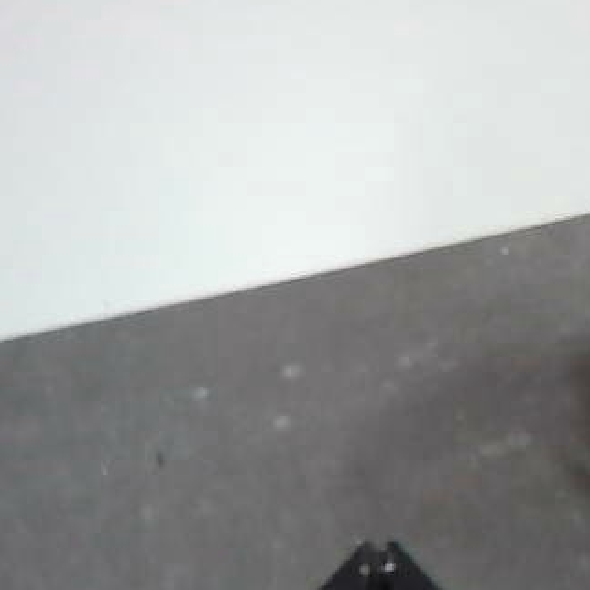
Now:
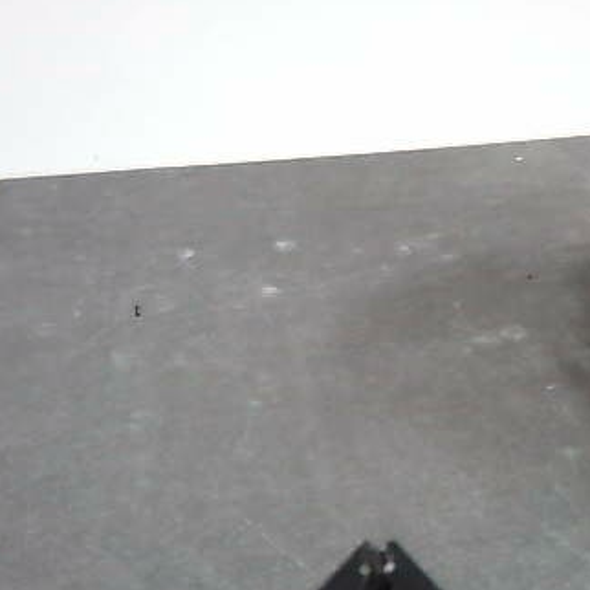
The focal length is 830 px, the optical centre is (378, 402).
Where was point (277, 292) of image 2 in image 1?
[290, 422]
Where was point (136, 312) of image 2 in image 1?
[159, 462]
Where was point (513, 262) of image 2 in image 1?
[511, 364]
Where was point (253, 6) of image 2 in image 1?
[238, 147]
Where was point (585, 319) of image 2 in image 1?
[585, 417]
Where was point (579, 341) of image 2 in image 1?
[582, 442]
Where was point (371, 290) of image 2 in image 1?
[378, 410]
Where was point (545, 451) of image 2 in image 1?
[560, 565]
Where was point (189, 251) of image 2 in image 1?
[203, 390]
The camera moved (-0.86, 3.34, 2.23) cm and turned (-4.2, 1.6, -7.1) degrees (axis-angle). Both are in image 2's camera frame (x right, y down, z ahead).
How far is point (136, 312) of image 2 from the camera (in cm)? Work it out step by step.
Match in image 1: (159, 462)
Lens distortion: small
Without the rotation = (159, 462) rotated by (4.2, -1.6, 7.1) degrees = (132, 372)
Disparity in y = 372 − 312 = 60 px
Pixels from centre = 372 − 402 = -30 px
Depth = (focal length × move down − pixels from centre × move ahead) ÷ disparity = (830 × 3.34 − (-30) × 2.23) ÷ 60 = (2772.2 − (-66.9)) ÷ 60 = 2839.1 ÷ 60 = 47.3 cm
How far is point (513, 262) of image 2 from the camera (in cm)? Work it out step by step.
Match in image 1: (511, 364)
Lens distortion: small
Without the rotation = (511, 364) rotated by (4.2, -1.6, 7.1) degrees = (495, 319)
Disparity in y = 319 − 262 = 57 px
Pixels from centre = 319 − 402 = -83 px
Depth = (focal length × move down − pixels from centre × move ahead) ÷ disparity = (830 × 3.34 − (-83) × 2.23) ÷ 57 = (2772.2 − (-185.09)) ÷ 57 = 2957.29 ÷ 57 = 51.9 cm
